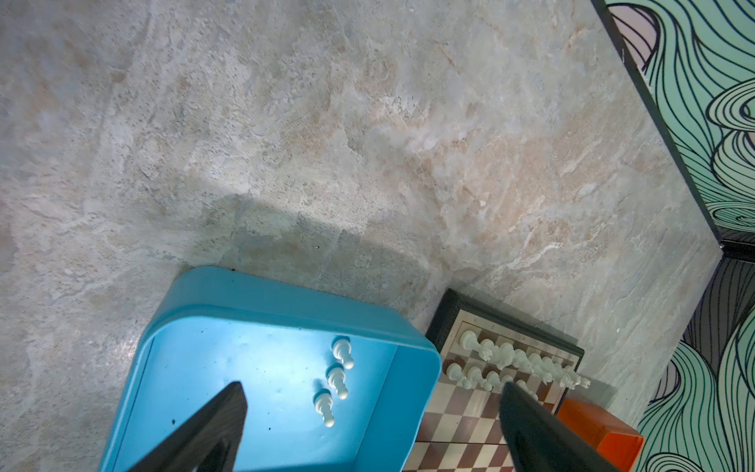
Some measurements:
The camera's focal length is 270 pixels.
How far would the fingers have to move in a straight line to touch the blue tray located at (234, 310)?
Around 7.9 centimetres, I'd say.
tool tip to the white pawn located at (323, 402), in tool frame
3.9 centimetres left, 12.3 centimetres down and 8.2 centimetres forward to reach the white pawn located at (323, 402).
